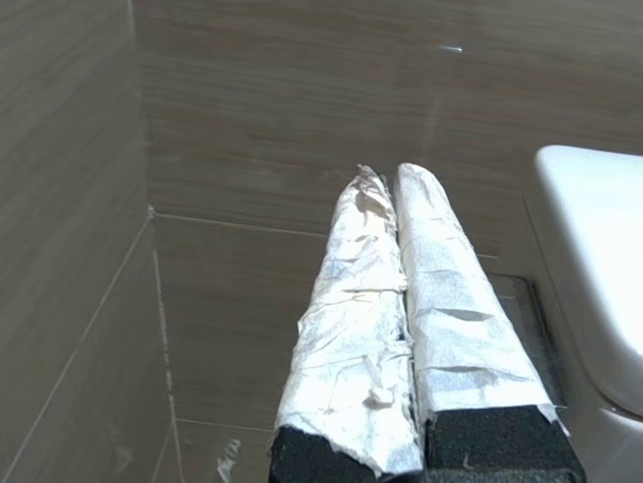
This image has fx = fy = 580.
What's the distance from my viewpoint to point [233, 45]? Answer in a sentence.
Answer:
The camera is separated from point [233, 45] by 0.488 m.
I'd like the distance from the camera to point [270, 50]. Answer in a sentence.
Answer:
Seen from the camera, point [270, 50] lies at a depth of 0.488 m.
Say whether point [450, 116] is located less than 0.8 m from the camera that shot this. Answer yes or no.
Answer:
yes
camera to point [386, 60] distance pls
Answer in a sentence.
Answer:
Point [386, 60] has a depth from the camera of 0.487 m.
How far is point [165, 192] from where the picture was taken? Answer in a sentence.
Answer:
Point [165, 192] sits 0.522 m from the camera.
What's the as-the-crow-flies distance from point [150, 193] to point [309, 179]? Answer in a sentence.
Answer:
The estimated distance from point [309, 179] to point [150, 193] is 0.145 m.
